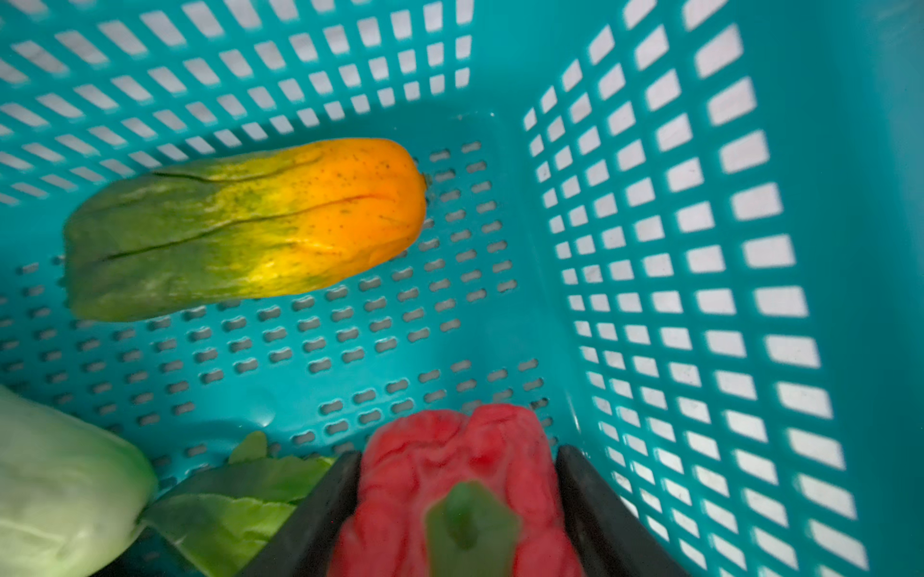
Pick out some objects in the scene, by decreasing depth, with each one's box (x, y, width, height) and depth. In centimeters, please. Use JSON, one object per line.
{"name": "green leafy vegetable", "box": [143, 431, 190, 146], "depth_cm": 12.0}
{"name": "green and orange papaya", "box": [64, 138, 363, 183], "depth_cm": 10.3}
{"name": "teal plastic basket", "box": [0, 0, 924, 577], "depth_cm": 8.8}

